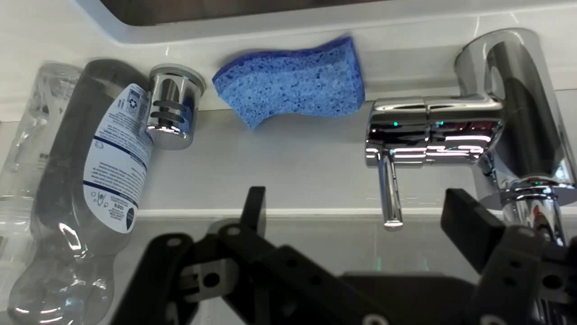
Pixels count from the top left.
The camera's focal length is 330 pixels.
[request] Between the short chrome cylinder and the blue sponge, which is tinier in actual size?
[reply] The short chrome cylinder.
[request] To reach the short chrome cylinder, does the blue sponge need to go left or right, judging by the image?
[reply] Left.
